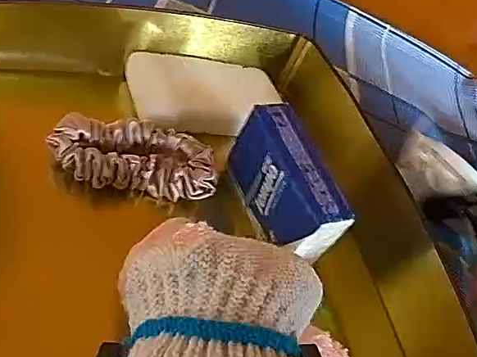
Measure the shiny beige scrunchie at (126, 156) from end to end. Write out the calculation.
Actual span ≈ 8.6 cm
Edge pixels: (47, 141), (216, 171)
Span in pixels = √((216 − 47)² + (171 − 141)²) = 172 px
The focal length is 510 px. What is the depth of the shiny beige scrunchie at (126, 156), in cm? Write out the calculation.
Distance = focal length × actual span ÷ span in pixels = 510 × 8.6 ÷ 172 = 25.5 cm
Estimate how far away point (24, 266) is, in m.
0.22
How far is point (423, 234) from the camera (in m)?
0.24
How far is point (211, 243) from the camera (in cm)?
12.3
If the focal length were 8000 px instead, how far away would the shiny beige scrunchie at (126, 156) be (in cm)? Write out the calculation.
Distance = focal length × actual span ÷ span in pixels = 8000 × 8.6 ÷ 172 = 400.0 cm
